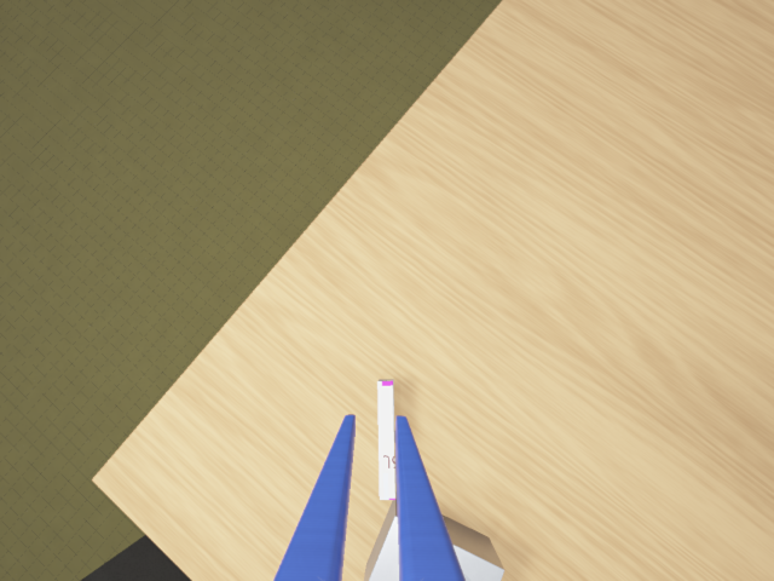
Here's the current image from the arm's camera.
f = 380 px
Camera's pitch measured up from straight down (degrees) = 10
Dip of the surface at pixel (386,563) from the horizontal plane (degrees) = 0
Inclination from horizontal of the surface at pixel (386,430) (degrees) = 1
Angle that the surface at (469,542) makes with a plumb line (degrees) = 0
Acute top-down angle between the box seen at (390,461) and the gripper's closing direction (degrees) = 87
